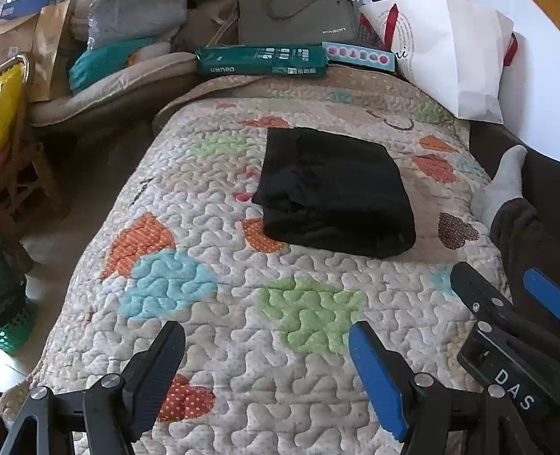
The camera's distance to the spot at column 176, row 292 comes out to 9.2 inches.
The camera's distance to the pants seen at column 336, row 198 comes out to 10.9 inches.
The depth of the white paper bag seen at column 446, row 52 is 18.4 inches.
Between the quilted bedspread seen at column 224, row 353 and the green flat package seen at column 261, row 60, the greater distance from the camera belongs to the green flat package.
